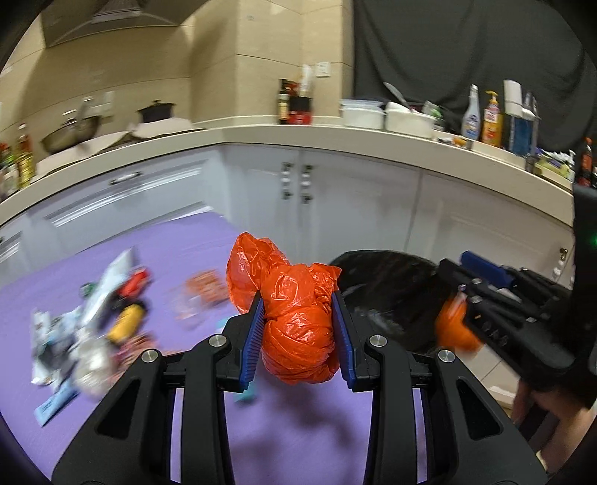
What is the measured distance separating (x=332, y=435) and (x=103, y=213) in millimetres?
828

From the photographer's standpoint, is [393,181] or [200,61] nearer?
[393,181]

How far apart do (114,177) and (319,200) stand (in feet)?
2.21

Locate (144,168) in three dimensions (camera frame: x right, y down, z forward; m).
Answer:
(-0.528, -0.249, 0.624)

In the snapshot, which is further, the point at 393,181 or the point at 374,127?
the point at 374,127

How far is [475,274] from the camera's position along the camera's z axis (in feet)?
0.44

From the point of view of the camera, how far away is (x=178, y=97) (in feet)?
3.41

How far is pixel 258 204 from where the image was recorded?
84.8cm

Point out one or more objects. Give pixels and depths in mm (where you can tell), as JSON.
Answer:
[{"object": "purple table", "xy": [187, 254], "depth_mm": 330}, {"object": "bin", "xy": [388, 284], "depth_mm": 484}, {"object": "crumpled orange-red plastic bag", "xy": [295, 317], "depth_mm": 101}, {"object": "packet", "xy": [453, 328]}, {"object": "cluttered counter", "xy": [336, 134], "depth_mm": 512}]

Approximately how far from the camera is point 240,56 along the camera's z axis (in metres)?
0.77

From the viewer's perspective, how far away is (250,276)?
12.7cm

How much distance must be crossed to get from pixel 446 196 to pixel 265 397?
496 millimetres

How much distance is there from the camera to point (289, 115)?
1015mm

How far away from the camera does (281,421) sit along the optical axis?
0.442ft

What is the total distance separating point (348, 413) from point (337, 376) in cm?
3.6

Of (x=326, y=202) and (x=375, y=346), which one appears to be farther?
(x=326, y=202)

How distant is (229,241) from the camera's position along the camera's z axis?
0.37 m

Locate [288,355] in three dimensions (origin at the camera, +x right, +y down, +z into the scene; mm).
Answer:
(-5, 51, 95)
